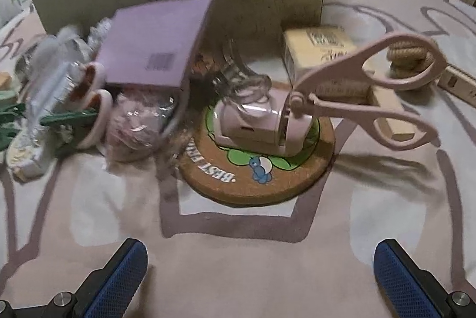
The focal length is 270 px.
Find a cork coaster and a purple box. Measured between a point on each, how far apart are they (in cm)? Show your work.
Cork coaster: pixel (236, 177), depth ~ 13.9 cm
Purple box: pixel (149, 47), depth ~ 15.3 cm
Offset across the image ~ 10.2 cm
Depth offset = 15.3 - 13.9 = 1.4 cm
Straight-line distance = sqrt(offset across the image**2 + depth offset**2) = sqrt(10.2**2 + 1.4**2) = 10.3 cm
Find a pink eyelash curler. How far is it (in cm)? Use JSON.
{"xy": [272, 124], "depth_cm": 13.7}
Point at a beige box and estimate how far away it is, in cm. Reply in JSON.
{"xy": [311, 47], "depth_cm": 17.3}
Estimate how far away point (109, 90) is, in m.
0.162
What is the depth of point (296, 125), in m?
0.133
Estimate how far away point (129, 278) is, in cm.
8.9
